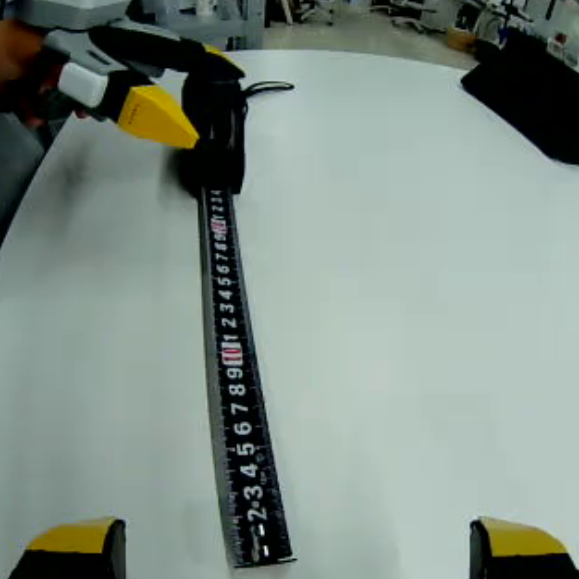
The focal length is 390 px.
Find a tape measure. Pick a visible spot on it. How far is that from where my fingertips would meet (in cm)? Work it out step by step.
Where the fingertips would meet: at (295, 519), depth: about 12.5 cm
Tape measure: at (246, 478), depth: about 15.9 cm
Forward = object depth - fingertip depth = 15.9 - 12.5 = 3.4 cm
Right of the fingertips: about -2.0 cm
Down from the fingertips: about -0.3 cm
Total distance = sqrt(forward^2 + right^2 + down^2) = sqrt(3.4^2 + (-2.0)^2 + (-0.3)^2) = 4.0 cm
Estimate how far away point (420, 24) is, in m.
3.647
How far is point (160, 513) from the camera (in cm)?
15.9
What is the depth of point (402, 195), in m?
0.293
